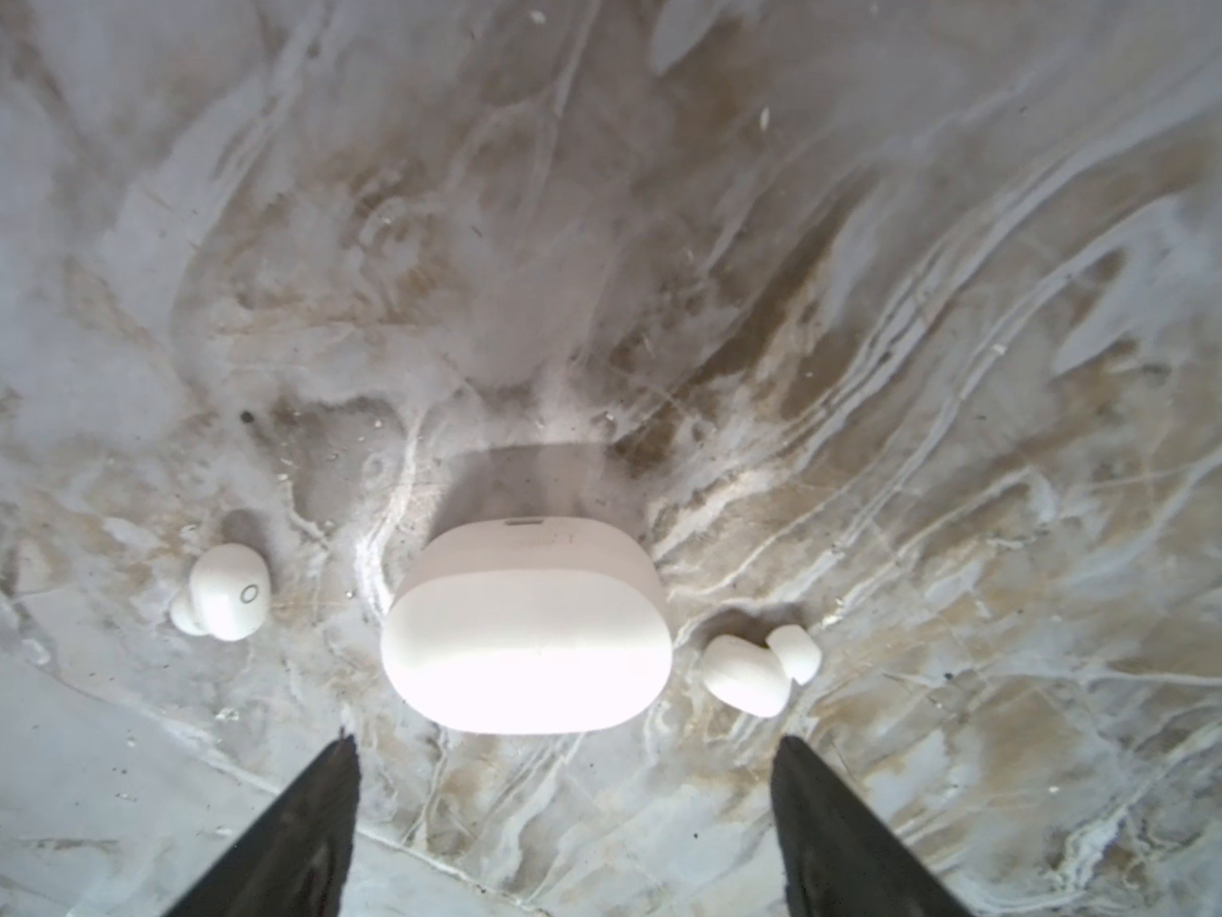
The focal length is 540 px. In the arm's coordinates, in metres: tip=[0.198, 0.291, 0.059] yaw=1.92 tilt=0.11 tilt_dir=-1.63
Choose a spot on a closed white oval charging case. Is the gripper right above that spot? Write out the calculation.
Closed white oval charging case: pixel (524, 630)
Going straight down, the gripper lands at: (568, 684)
Error right in the image ~ -0.009 m
Error up in the image ~ 0.013 m
Image right, in the arm's axes = (cos(yaw), sin(yaw)) = (cos(1.92), sin(1.92)) = (-0.342, 0.940)
Image up, in the arm's axes = (-sin(yaw), cos(yaw)) = (-0.940, -0.342)
Move = error right * image right + error up * image up = -0.009 * (-0.342, 0.940) + 0.013 * (-0.940, -0.342) = (-0.009, -0.013) m
New position = tip + move = (0.198, 0.291) + (-0.009, -0.013) = (0.189, 0.278) m
Length of the move = sqrt((-0.009)**2 + (-0.013)**2) = 0.016 m
Lined up (within 0.02 m)? 0.016 < 0.02, so yes
